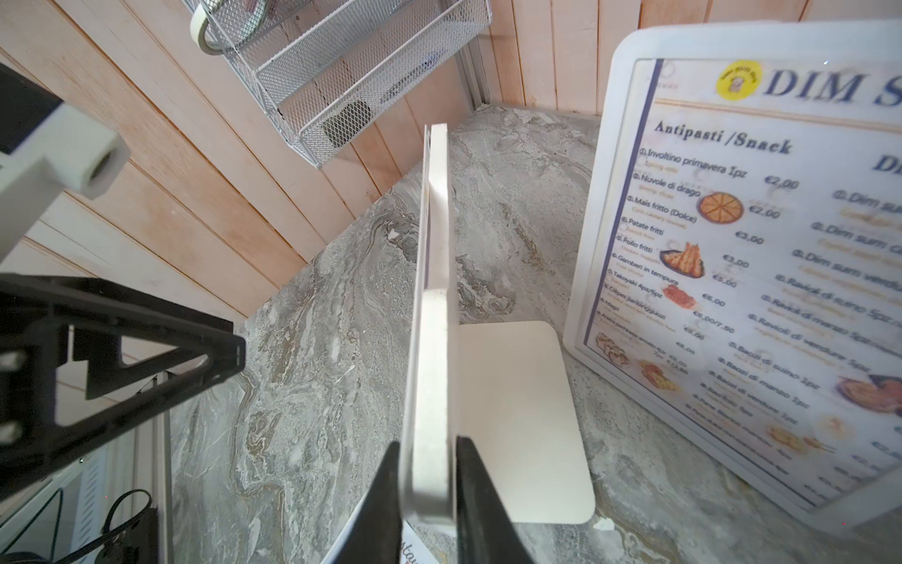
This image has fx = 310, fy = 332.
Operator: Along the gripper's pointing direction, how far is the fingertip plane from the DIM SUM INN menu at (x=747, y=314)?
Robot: 7.1cm along the approach axis.
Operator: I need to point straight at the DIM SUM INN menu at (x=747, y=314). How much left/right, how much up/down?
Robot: Approximately 15.5cm to the right and 0.3cm up.
